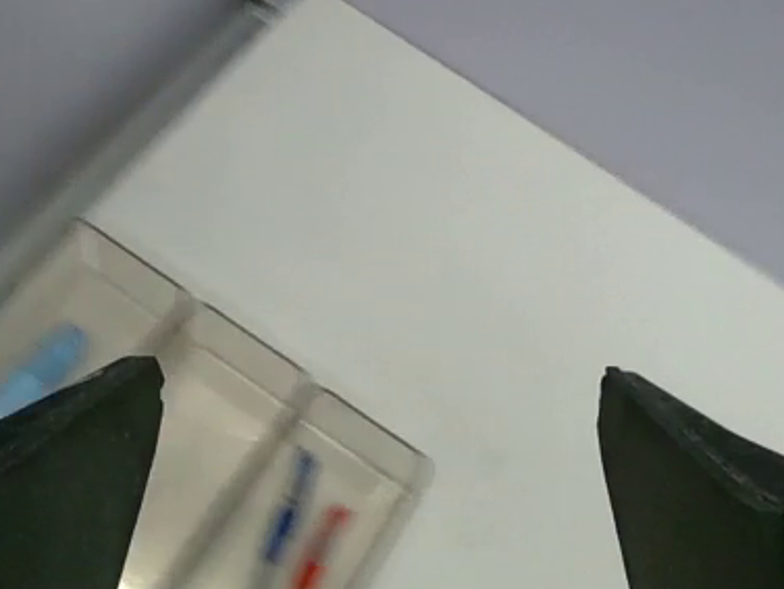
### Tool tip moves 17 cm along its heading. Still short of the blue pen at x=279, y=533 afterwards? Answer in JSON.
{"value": false}

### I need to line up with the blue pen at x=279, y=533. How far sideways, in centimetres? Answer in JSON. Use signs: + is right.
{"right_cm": -6.5}

